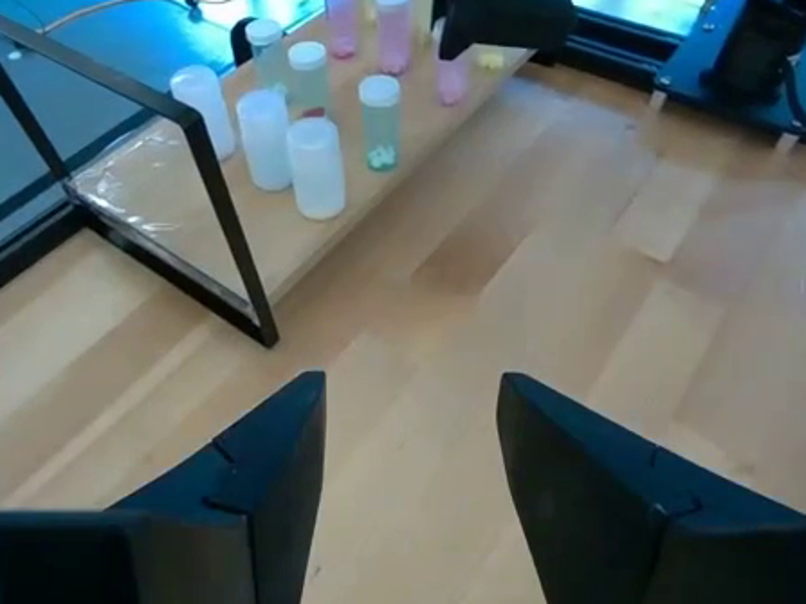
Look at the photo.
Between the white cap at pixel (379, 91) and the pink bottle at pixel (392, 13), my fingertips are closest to the white cap.
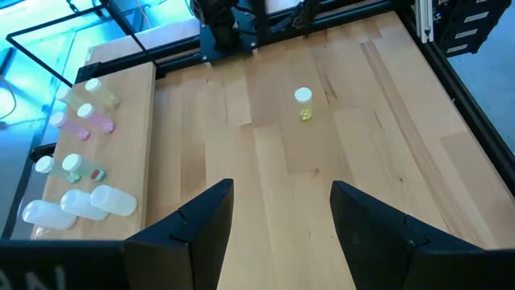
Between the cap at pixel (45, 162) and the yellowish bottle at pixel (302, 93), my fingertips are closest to the yellowish bottle.
